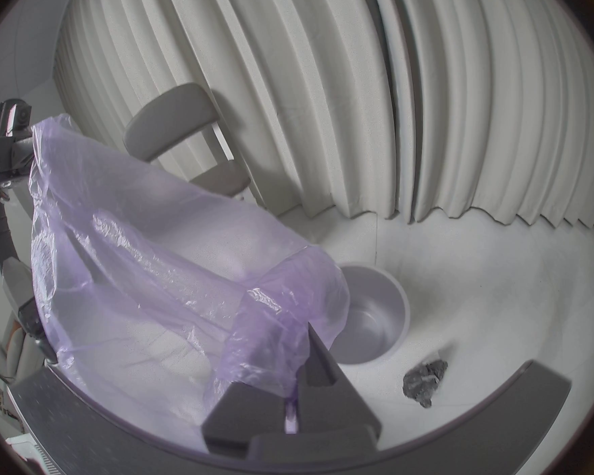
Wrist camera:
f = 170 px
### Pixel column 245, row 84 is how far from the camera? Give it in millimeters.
552 millimeters

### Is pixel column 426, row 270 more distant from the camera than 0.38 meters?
yes

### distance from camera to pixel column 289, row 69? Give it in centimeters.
46.6 centimeters

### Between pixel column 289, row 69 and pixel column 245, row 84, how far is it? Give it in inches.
8.3 inches

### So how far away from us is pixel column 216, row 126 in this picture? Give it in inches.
23.3 inches

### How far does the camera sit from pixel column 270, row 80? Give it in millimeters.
472 millimeters

